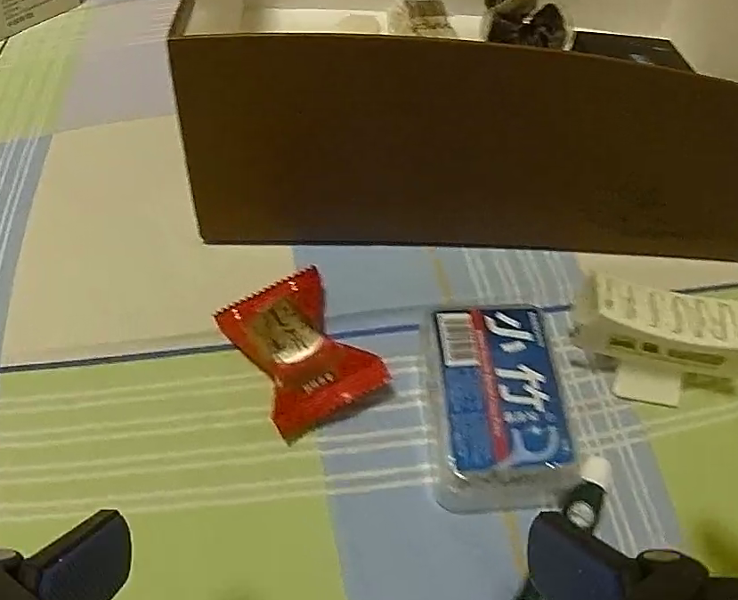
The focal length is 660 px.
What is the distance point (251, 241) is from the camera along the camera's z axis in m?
0.329

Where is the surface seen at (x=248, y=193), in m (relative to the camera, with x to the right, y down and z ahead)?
(-0.055, -0.050, 0.302)

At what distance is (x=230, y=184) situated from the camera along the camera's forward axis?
297 mm

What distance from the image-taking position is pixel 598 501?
24.5 centimetres

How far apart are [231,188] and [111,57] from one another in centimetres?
21.9

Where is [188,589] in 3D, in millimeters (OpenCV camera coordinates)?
(-68, 109, 227)

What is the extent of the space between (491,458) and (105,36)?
414mm

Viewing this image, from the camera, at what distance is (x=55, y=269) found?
315mm

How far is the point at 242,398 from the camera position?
280 millimetres

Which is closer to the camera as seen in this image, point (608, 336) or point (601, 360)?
point (608, 336)

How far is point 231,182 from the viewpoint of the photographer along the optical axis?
0.296 meters

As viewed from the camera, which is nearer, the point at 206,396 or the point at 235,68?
the point at 235,68

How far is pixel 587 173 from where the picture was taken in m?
0.297

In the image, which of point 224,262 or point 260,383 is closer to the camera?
point 260,383

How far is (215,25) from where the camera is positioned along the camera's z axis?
338mm

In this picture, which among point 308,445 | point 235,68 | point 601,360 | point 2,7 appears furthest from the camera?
point 2,7

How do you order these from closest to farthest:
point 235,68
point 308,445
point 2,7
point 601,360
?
1. point 235,68
2. point 308,445
3. point 601,360
4. point 2,7

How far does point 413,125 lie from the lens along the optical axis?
0.898ft

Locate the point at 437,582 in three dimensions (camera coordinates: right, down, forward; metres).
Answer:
(0.027, 0.107, 0.237)

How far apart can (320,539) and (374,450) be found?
0.145 feet

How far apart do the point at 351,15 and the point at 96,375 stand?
0.313 m

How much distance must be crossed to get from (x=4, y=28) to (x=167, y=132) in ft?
0.700

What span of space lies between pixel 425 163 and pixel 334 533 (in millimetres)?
162
